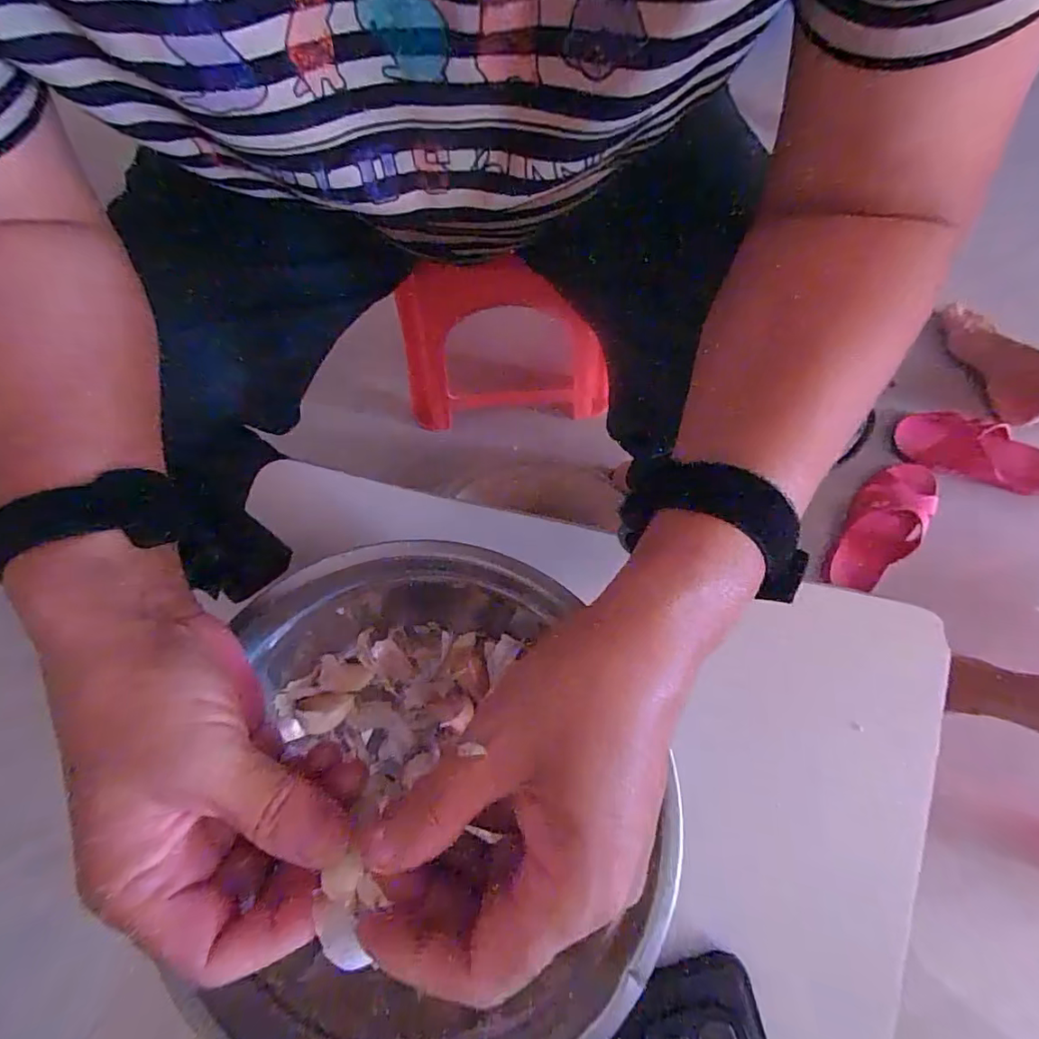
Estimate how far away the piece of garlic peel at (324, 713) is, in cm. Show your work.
Edges: (295, 716), (353, 698)
Actual size: about 3.3 cm
Apparent size = sqrt((353 - 295)^2 + (716 - 698)^2) = 61 px
Focal length: about 530 px
Depth = focal length * actual size / apparent size = 530 * 3.3 / 61 = 28.7 cm
